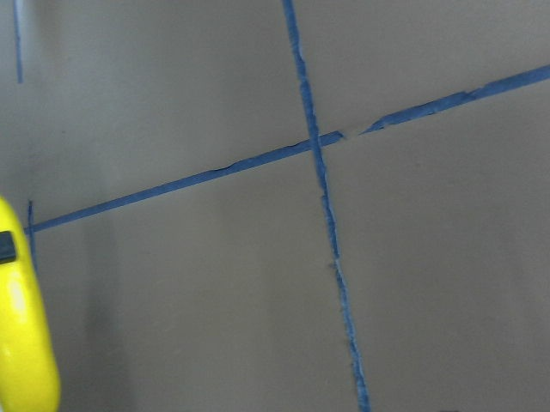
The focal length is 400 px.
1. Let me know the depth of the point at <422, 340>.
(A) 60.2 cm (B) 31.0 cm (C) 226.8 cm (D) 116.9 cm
B
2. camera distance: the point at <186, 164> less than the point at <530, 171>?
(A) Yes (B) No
B
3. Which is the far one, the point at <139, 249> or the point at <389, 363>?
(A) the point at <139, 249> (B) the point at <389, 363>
A
